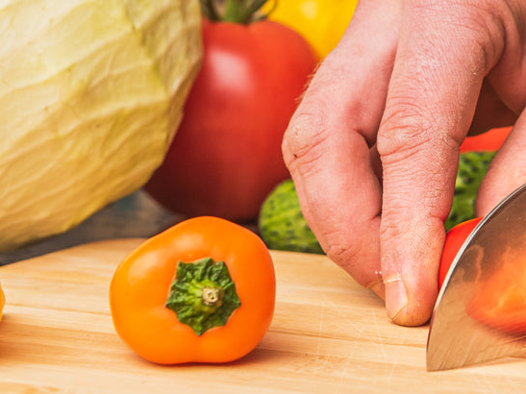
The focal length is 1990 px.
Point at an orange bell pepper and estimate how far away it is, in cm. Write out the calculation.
Position in the image: (194, 292)
Edge pixels: (112, 320), (274, 267)
Size in pixels = sqrt((274 - 112)^2 + (320 - 267)^2) = 170 px
True size: about 4.6 cm
Depth = focal length * true size / size in pixels = 1990 * 4.6 / 170 = 53.8 cm
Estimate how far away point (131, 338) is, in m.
0.54
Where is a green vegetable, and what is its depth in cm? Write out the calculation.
Position in the image: (302, 238)
Edge pixels: (257, 228), (485, 175)
Size in pixels = sqrt((485 - 257)^2 + (228 - 175)^2) = 234 px
True size: about 7.7 cm
Depth = focal length * true size / size in pixels = 1990 * 7.7 / 234 = 65.5 cm
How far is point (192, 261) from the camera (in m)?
0.54
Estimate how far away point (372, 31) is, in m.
0.61
